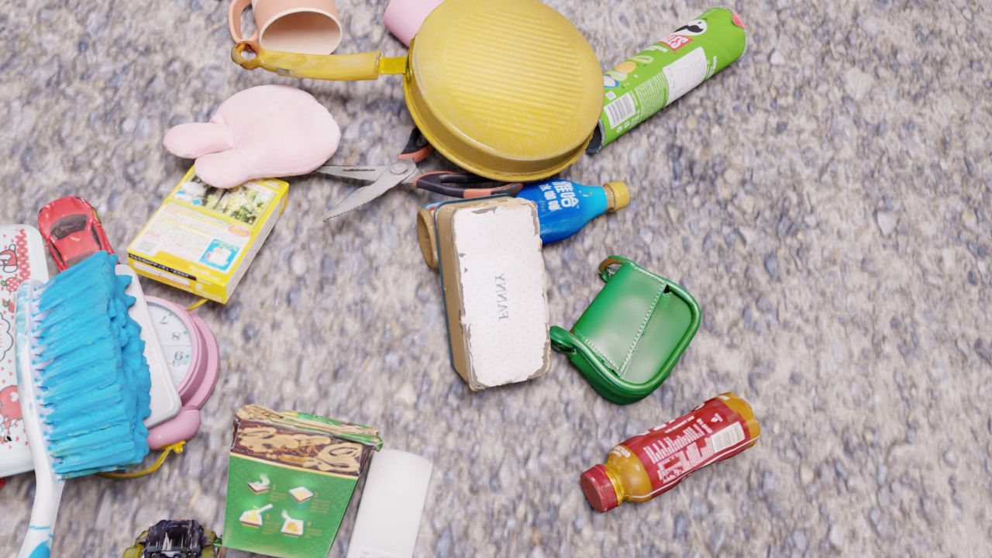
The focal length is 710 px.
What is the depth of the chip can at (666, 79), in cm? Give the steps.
Edges: (586, 148), (747, 42)
Actual size across the line of sight ≈ 21.6 cm
Size in the image = √((747 − 586)² + (148 − 42)²) = 193 px
Distance from the camera = focal length × actual size / size in the image = 710 × 21.6 / 193 = 79.5 cm
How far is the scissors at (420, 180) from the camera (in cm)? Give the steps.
Edges: (324, 214), (523, 186)
Actual size across the line of sight ≈ 19.7 cm
Size in the image = √((523 − 324)² + (214 − 186)²) = 201 px
Distance from the camera = focal length × actual size / size in the image = 710 × 19.7 / 201 = 69.6 cm
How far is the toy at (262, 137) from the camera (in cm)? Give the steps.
Edges: (167, 150), (335, 120)
Actual size across the line of sight ≈ 16.3 cm
Size in the image = √((335 − 167)² + (150 − 120)²) = 171 px
Distance from the camera = focal length × actual size / size in the image = 710 × 16.3 / 171 = 67.7 cm
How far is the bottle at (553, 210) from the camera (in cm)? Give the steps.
Edges: (418, 240), (628, 191)
Actual size across the line of sight ≈ 21.7 cm
Size in the image = √((628 − 418)² + (240 − 191)²) = 216 px
Distance from the camera = focal length × actual size / size in the image = 710 × 21.7 / 216 = 71.3 cm
